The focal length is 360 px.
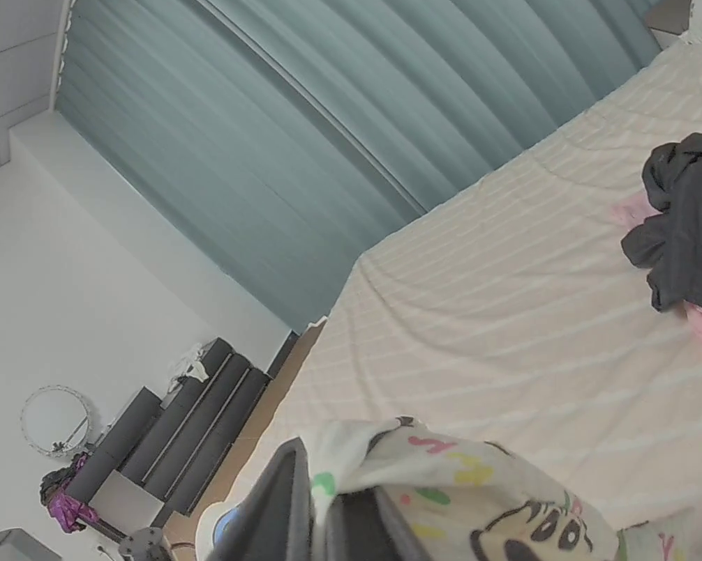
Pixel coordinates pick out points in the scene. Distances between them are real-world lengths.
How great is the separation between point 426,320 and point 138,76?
221.8cm

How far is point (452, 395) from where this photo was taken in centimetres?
71.9

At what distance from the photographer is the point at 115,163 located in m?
2.402

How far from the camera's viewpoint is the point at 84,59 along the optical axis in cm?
182.6

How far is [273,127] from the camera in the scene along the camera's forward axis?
1.793 metres

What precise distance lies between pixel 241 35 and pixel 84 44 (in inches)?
53.69

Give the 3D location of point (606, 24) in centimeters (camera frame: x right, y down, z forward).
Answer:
(101.2, -94.2, 103.1)

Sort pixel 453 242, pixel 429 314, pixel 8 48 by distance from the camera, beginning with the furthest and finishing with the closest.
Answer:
1. pixel 8 48
2. pixel 453 242
3. pixel 429 314

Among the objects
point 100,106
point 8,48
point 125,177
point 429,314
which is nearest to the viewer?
point 429,314

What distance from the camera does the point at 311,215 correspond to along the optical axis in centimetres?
212.3

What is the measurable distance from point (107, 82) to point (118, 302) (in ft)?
5.371

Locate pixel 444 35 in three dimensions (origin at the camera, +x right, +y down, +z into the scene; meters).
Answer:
(0.406, -0.985, 1.269)

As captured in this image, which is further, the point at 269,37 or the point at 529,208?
the point at 269,37

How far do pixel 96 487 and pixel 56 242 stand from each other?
72.34 inches

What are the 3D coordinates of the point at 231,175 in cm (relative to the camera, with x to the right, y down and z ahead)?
(-74.4, -65.7, 211.2)

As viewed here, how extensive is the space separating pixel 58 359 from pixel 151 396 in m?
0.774

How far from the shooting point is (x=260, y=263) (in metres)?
2.586

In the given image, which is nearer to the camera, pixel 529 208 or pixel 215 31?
pixel 529 208

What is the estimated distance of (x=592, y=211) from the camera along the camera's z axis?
742 millimetres

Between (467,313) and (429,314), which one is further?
(429,314)

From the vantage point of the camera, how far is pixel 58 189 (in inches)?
84.91

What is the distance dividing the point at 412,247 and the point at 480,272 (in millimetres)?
490

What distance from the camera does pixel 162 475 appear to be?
6.441 ft
